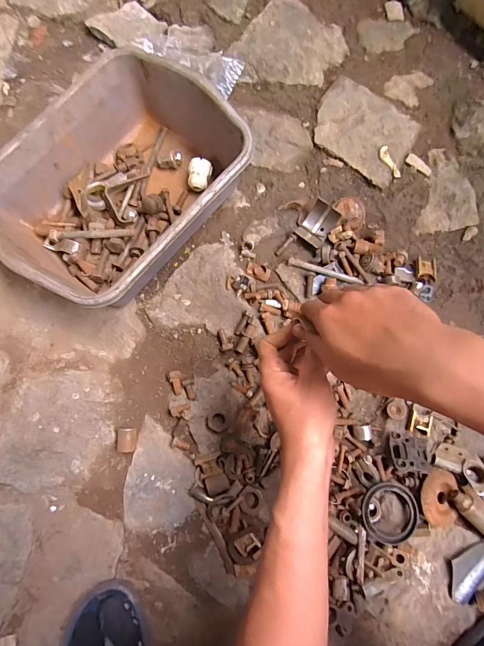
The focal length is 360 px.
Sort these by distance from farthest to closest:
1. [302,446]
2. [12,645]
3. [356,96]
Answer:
[356,96], [12,645], [302,446]

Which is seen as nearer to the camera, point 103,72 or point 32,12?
point 103,72

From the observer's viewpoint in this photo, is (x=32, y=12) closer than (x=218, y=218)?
No

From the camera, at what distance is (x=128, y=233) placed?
0.54 meters

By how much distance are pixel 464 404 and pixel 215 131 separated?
0.47 meters

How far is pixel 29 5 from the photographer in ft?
2.19

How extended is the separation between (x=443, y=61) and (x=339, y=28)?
0.636 ft

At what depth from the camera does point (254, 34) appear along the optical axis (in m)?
0.62

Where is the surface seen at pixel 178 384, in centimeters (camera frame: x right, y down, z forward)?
(-9.1, 8.9, 51.3)

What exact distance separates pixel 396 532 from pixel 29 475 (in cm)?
49.7

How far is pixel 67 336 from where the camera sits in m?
0.54

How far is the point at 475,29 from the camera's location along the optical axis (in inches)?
25.13

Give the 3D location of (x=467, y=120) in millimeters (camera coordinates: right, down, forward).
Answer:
(374, -335, 593)

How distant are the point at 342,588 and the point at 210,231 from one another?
20.97 inches

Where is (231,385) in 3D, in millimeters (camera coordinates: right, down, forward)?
(-15, 90, 513)

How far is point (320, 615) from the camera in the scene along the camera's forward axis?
0.28 meters

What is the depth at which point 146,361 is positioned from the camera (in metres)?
0.53

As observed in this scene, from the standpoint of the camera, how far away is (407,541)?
1.545 ft

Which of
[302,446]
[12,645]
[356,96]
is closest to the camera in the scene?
[302,446]

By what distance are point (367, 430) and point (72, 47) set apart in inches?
32.74

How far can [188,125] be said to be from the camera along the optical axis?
0.55 m

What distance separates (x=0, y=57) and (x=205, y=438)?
752mm

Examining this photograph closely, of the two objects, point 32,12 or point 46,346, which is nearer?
point 46,346
